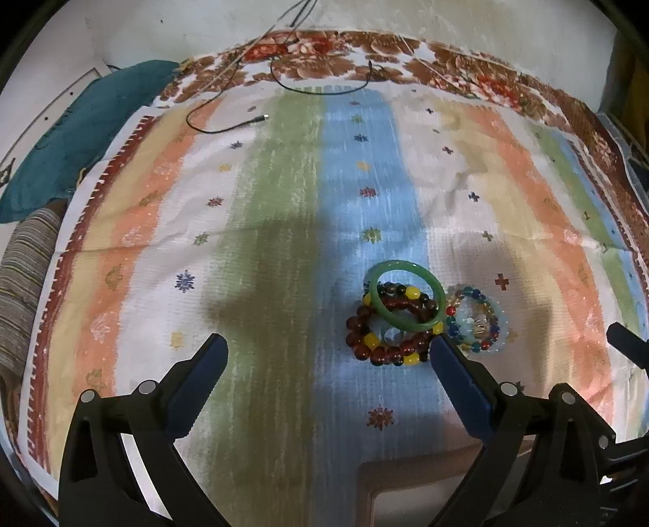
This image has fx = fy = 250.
viewer distance to point (535, 300): 8.1 inches
point (275, 65) distance from point (450, 425): 29.7 inches
point (450, 425) distance to camera: 6.4 inches
point (327, 313) ↔ point (462, 130) distance: 15.5 inches
nearer of point (364, 380) and point (275, 65): Point (364, 380)
point (452, 386) distance to camera: 3.3 inches
depth reading for point (462, 130): 13.7 inches
